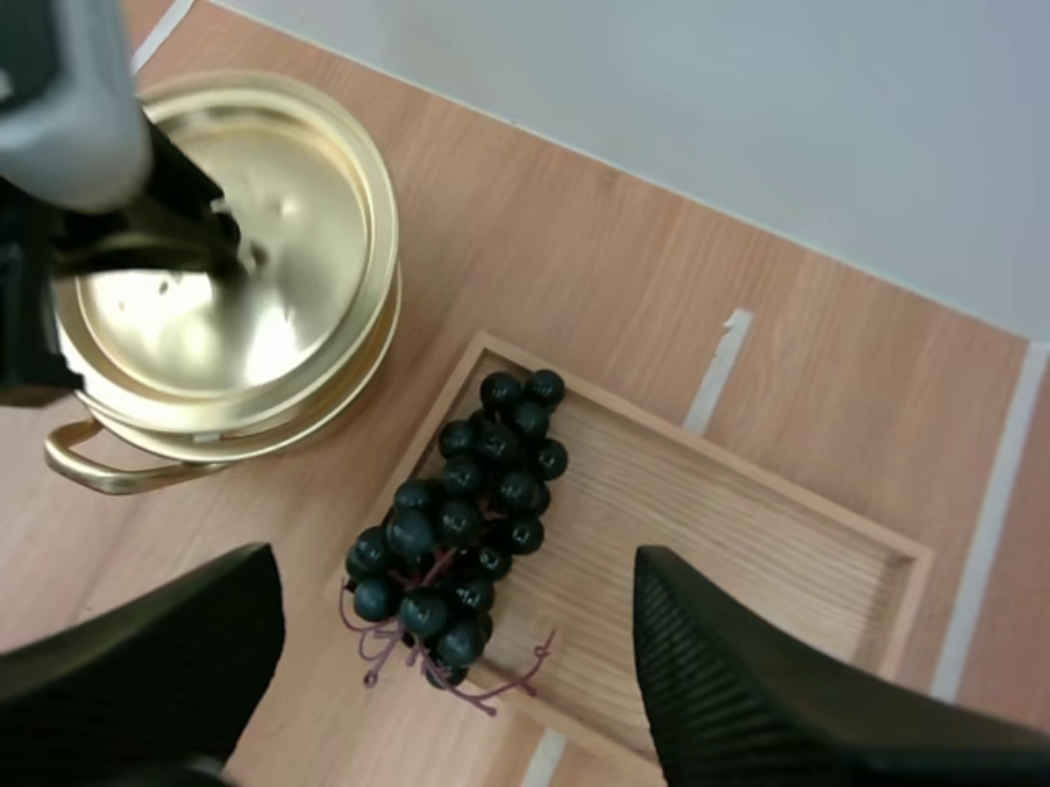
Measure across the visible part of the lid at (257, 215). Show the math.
Real size: about 17.5 cm
Opposite edges: (157, 430), (316, 92)
Size in pixels = sqrt((316 - 157)^2 + (430 - 92)^2) = 374 px
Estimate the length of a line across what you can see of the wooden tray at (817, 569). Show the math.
Real size: about 15.9 cm
Opposite edges: (564, 732), (706, 442)
Size in pixels = sqrt((706 - 564)^2 + (732 - 442)^2) = 323 px
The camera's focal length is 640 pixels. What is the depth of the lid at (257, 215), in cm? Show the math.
Distance = focal length * real size / size in pixels = 640 * 17.5 / 374 = 29.9 cm
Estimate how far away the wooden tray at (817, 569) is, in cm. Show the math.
Distance = focal length * real size / size in pixels = 640 * 15.9 / 323 = 31.5 cm
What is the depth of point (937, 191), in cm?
31.2
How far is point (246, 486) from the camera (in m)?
0.353
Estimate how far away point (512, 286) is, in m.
0.388
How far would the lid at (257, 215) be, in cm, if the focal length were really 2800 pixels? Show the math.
Distance = focal length * real size / size in pixels = 2800 * 17.5 / 374 = 131.0 cm
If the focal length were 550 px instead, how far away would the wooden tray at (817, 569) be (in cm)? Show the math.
Distance = focal length * real size / size in pixels = 550 * 15.9 / 323 = 27.1 cm
